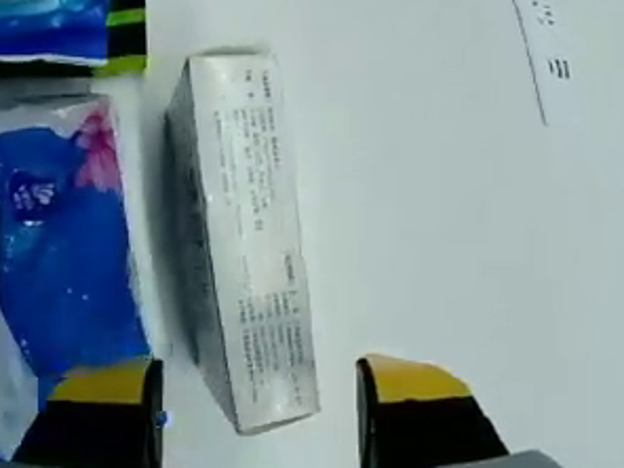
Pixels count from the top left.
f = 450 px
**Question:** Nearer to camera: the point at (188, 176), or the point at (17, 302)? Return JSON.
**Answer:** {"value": "point at (17, 302)"}

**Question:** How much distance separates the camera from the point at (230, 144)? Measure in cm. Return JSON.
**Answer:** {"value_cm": 12.4}

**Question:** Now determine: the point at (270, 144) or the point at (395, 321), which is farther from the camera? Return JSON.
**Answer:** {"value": "point at (395, 321)"}

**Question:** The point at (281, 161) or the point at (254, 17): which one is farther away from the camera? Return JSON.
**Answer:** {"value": "point at (254, 17)"}

